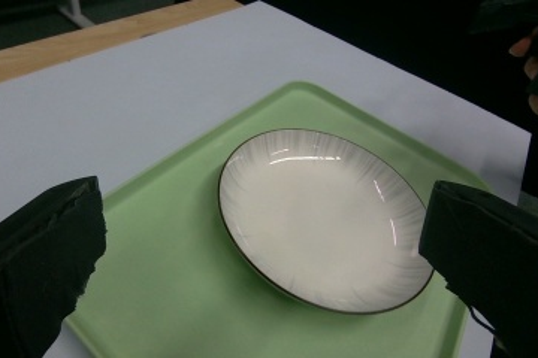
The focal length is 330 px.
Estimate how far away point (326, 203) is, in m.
0.301
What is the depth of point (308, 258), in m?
0.258
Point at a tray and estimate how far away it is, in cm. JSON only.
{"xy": [169, 246], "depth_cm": 25.0}
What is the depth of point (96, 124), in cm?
32.8
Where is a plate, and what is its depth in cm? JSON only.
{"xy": [322, 217], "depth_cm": 29.0}
